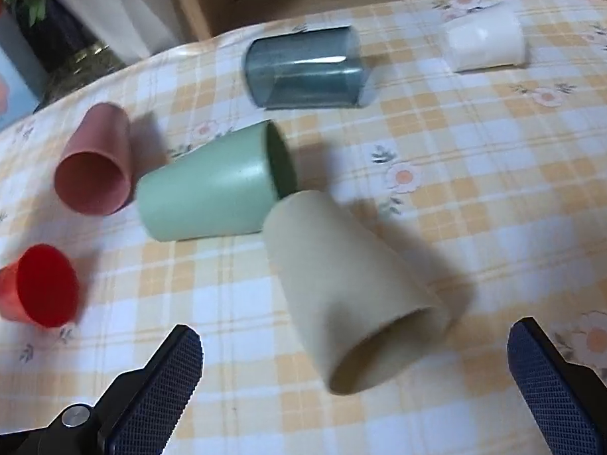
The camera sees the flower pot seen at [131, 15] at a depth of 404 millimetres.
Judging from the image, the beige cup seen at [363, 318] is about 119 millimetres long.
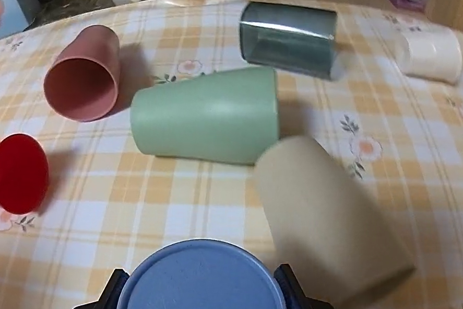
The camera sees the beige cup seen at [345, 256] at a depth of 139 millimetres.
